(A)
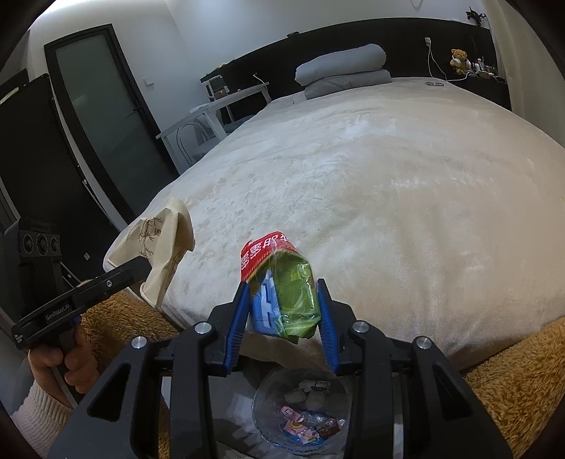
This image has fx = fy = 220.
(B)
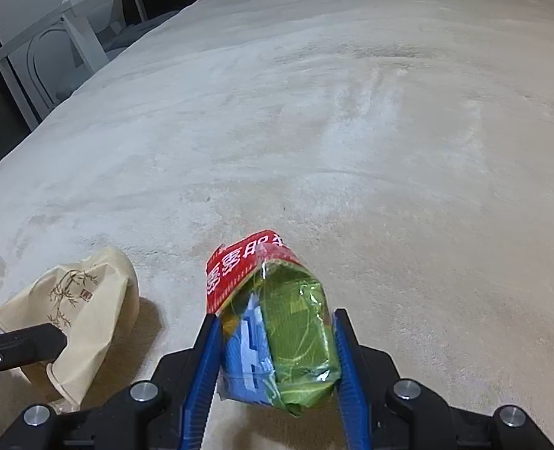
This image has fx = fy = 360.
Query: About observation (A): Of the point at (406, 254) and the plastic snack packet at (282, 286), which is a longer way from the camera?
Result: The point at (406, 254), it's more distant.
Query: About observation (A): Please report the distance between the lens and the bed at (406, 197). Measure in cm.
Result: About 26.5 centimeters.
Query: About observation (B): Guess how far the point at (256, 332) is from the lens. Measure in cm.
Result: I'd say 10.6 centimeters.
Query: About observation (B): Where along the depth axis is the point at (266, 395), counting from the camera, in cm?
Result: It's about 9.7 centimeters away.
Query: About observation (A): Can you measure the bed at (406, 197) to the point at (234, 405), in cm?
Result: Around 74.0 centimeters.
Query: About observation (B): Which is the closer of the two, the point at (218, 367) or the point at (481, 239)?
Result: The point at (218, 367) is nearer the lens.
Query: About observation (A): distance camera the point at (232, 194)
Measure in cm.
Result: 45.9 centimeters.
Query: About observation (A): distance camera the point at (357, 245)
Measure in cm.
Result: That's 24.4 centimeters.
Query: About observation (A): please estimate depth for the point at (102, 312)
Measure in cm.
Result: 24.5 centimeters, roughly.
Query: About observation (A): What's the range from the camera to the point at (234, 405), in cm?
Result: Depth: 53.2 centimeters.
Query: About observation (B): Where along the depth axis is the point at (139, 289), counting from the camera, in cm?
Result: It's 23.2 centimeters away.
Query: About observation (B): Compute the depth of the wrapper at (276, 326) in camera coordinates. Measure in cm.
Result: That's 10.5 centimeters.
